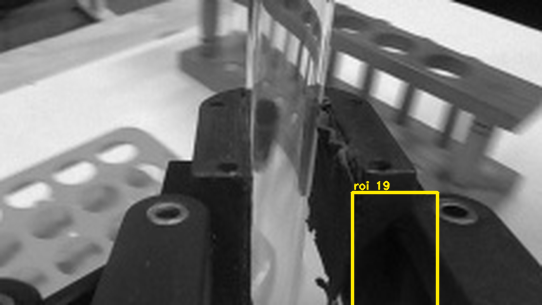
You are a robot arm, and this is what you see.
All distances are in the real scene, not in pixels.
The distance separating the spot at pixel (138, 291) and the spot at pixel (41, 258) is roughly 15.8 centimetres.
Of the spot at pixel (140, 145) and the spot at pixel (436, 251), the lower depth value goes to the spot at pixel (436, 251).
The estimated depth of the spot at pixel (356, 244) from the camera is 7.6 centimetres.
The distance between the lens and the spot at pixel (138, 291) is 5.5 centimetres.
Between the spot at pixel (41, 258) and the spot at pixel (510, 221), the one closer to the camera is the spot at pixel (41, 258).
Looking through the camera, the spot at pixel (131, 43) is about 46.5 centimetres away.
